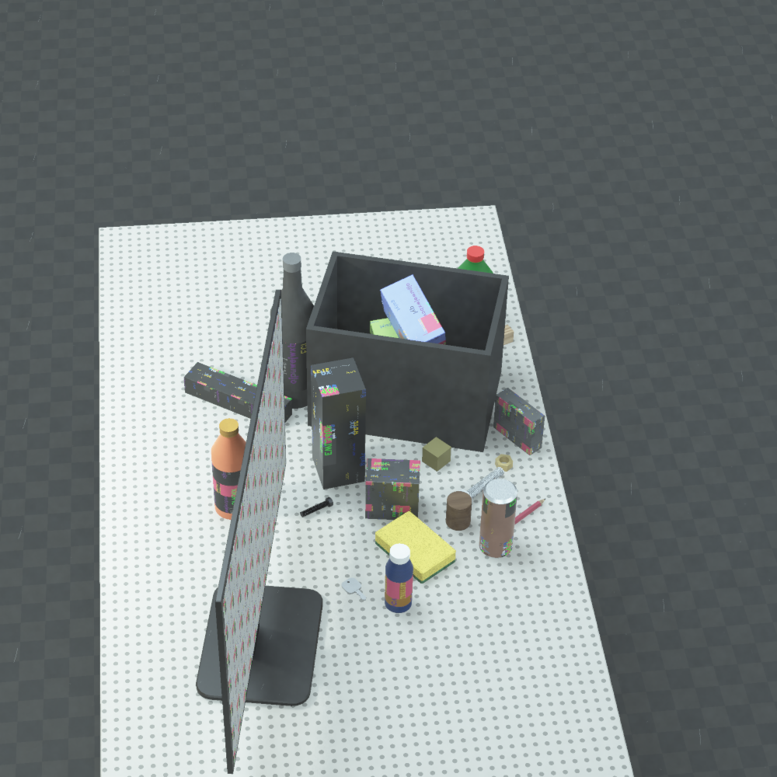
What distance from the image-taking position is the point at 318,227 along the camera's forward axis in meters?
3.598

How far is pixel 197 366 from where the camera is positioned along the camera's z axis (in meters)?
3.260

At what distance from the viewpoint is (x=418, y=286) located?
10.185 feet

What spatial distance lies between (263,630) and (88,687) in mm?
870

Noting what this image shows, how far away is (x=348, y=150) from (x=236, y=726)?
252.0 centimetres

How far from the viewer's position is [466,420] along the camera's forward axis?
313.4 cm

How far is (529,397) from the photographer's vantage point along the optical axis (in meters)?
3.274

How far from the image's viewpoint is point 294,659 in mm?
2845

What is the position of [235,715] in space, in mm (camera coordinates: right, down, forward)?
(-207, 441, 2571)

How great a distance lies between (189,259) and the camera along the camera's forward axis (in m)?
3.524

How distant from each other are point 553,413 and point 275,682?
152.8 cm

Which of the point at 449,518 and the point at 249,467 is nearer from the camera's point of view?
the point at 249,467

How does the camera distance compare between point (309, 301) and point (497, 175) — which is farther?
point (497, 175)

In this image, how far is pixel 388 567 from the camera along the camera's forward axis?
287.1cm

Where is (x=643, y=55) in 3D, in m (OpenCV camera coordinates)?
(0.697, -0.910, 5.209)

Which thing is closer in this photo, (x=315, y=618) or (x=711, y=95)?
(x=315, y=618)

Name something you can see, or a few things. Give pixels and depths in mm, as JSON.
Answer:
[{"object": "monitor", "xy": [246, 607], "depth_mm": 2618}, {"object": "key", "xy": [353, 587], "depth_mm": 2956}]

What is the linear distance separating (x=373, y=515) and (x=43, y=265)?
1.746 meters
